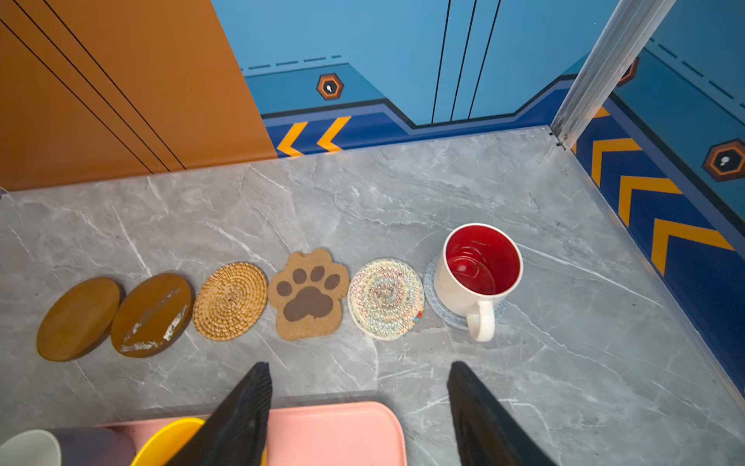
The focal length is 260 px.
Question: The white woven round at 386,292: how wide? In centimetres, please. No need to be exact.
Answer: around 11 centimetres

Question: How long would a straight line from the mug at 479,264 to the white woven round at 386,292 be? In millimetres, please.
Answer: around 132 millimetres

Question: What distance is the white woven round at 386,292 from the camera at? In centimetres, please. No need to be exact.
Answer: around 36 centimetres

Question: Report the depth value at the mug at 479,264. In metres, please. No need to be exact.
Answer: around 0.36 metres

